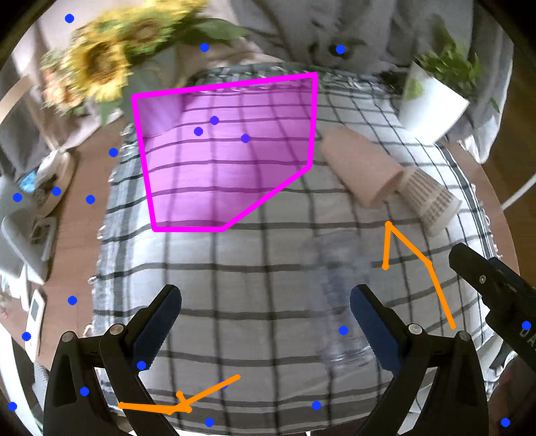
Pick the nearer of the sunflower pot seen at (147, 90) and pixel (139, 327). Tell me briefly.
Pixel (139, 327) is nearer.

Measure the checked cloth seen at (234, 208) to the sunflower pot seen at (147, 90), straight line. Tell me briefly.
Best guess: 241 mm.

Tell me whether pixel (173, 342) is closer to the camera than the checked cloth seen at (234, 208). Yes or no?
Yes.

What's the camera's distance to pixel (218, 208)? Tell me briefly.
258 mm from the camera.

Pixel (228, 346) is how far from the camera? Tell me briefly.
193 mm from the camera.

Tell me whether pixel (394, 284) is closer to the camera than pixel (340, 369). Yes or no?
No.

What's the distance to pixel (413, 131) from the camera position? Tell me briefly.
It's about 326 mm away.

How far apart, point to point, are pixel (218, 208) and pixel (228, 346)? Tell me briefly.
Looks like 167 mm.

